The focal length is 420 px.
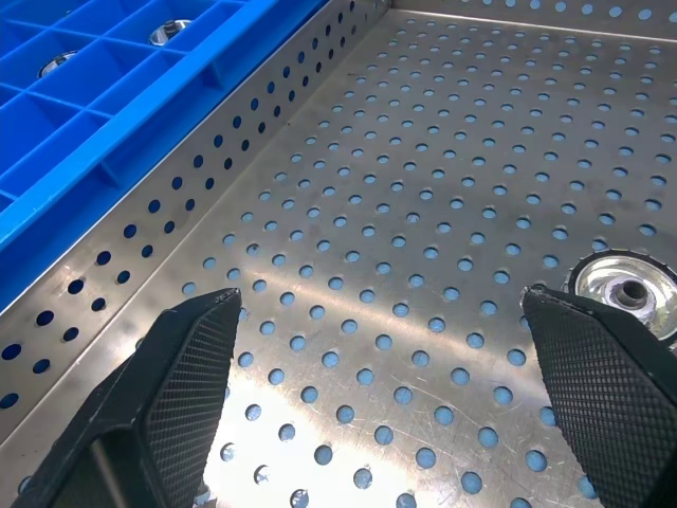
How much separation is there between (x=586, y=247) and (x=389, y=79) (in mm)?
193

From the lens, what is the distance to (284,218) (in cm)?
26.6

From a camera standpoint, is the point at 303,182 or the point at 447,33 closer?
the point at 303,182

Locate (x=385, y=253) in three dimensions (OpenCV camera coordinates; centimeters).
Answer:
(3.0, 0.0, 23.8)

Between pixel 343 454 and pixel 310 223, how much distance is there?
133 mm

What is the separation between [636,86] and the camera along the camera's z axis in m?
0.280

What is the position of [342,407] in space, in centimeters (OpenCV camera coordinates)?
(0.5, 7.2, 19.5)

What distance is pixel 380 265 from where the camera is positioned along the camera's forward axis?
0.773 ft

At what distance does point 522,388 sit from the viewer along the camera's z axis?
18.5cm

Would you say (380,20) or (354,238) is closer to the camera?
(354,238)

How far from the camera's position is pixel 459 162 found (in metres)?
0.267

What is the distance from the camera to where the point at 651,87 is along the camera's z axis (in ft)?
0.910

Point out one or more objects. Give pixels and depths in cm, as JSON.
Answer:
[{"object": "small silver metal roller", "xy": [623, 290], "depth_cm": 18.9}]

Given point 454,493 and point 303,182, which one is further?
point 303,182

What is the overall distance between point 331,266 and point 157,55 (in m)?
0.171

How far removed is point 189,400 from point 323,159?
23.8 cm

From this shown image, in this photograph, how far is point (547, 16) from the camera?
0.336 metres

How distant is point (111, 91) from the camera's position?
9.51 inches
